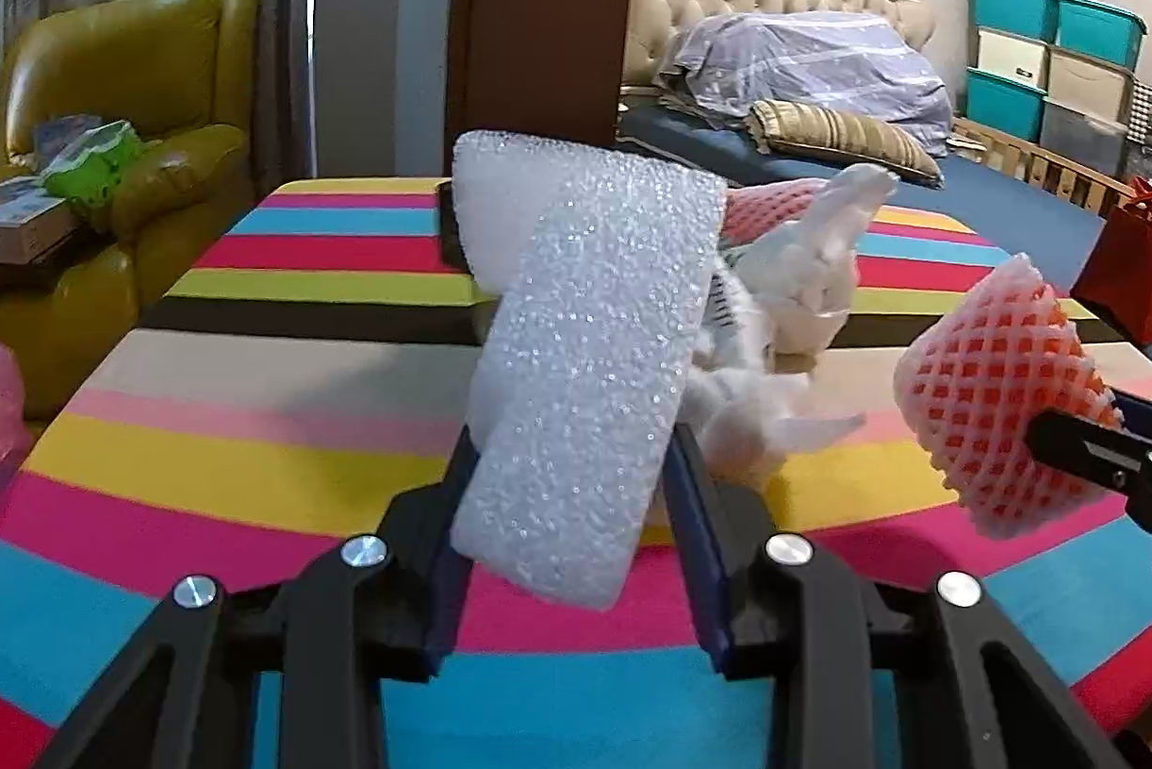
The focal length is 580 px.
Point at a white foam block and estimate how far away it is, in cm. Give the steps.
Pixel: (577, 392)
Opposite edges: (485, 342), (679, 401)
Apparent size = sqrt((679 - 485)^2 + (401 - 342)^2) = 203 px
Real size ≈ 3.2 cm
Depth = focal length * real size / apparent size = 580 * 3.2 / 203 = 9.1 cm
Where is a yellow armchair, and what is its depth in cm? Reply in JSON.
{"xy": [168, 63], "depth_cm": 111.7}
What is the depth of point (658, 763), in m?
0.118
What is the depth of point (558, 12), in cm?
78.5
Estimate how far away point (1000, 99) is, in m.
2.586
